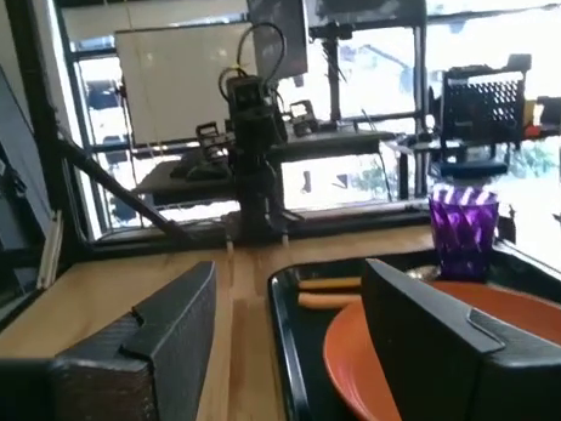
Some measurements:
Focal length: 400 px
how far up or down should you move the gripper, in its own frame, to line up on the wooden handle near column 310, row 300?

down: 23.5 cm

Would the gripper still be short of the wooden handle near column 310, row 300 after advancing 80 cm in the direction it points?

no

